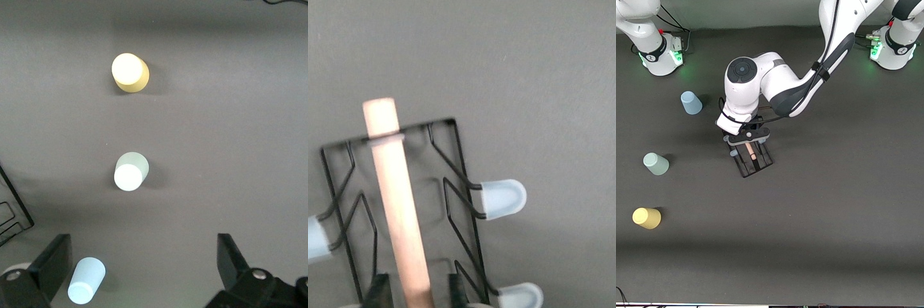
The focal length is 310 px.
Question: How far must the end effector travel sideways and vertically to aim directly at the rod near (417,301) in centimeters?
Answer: 0.0 cm to the left; 0.8 cm up.

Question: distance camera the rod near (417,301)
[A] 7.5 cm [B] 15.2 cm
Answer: B

